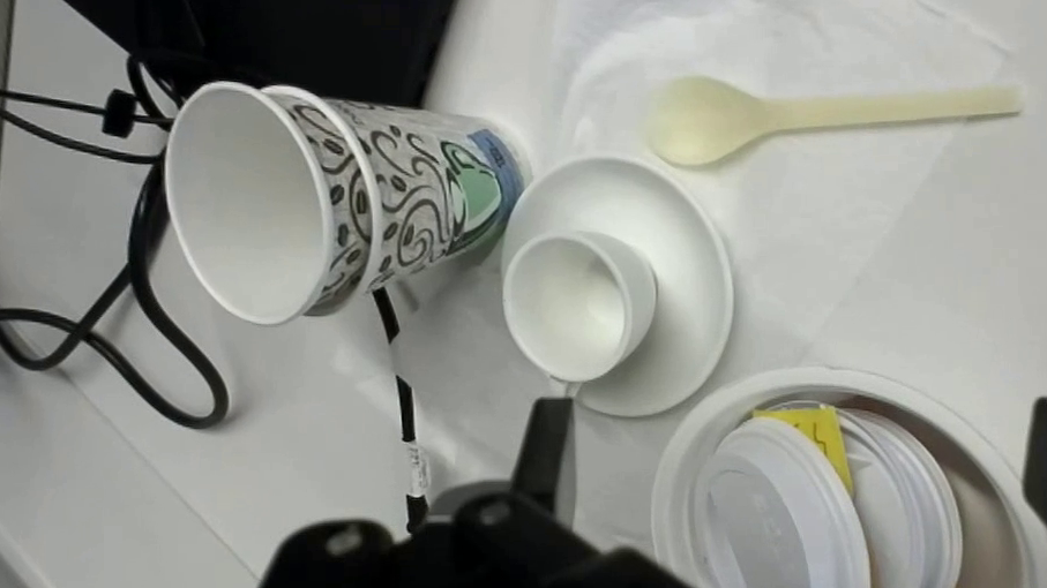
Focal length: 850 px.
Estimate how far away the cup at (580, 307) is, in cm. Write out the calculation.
True size ≈ 6.1 cm
Opposite edges: (503, 307), (653, 307)
Size in pixels = 653 - 503 = 150 px
Distance = focal length × true size / size in pixels = 850 × 6.1 / 150 = 34.6 cm
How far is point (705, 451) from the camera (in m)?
0.33
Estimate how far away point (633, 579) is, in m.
0.09
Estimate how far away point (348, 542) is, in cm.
10.7
